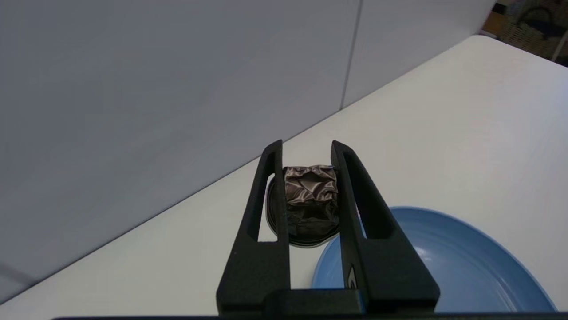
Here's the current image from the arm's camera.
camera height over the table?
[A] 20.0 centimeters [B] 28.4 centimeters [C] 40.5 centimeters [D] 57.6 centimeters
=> B
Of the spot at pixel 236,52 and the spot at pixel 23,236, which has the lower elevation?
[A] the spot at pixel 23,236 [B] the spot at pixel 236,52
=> A
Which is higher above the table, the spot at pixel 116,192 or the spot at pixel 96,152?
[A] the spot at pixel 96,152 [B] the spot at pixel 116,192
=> A
